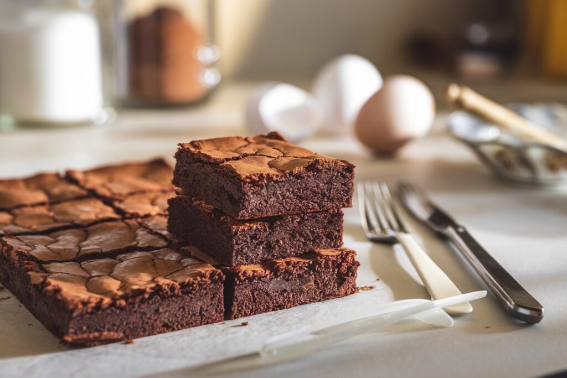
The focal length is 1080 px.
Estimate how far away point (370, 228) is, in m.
0.559
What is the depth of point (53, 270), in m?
0.463
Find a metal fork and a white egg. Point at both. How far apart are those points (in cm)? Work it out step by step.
Metal fork: pixel (397, 232), depth ≈ 54.8 cm
White egg: pixel (345, 90), depth ≈ 75.6 cm
Offset across the image ≈ 9.3 cm
Depth offset = 75.6 − 54.8 = 20.8 cm
Total distance = √(offset across the image² + depth offset²) = √(9.3² + 20.8²) = 22.8 cm
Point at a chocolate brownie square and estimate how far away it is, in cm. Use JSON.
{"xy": [263, 176], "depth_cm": 46.1}
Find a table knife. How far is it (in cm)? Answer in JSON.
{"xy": [473, 255], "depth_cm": 51.0}
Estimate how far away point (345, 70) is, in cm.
76.7
